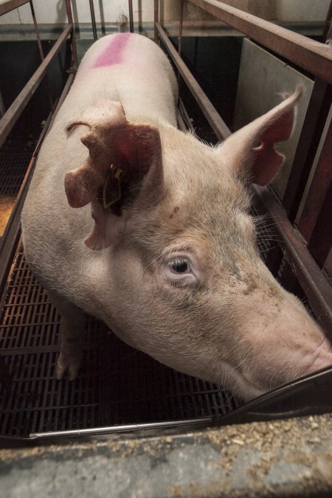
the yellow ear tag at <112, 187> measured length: 6cm
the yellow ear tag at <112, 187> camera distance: 67cm
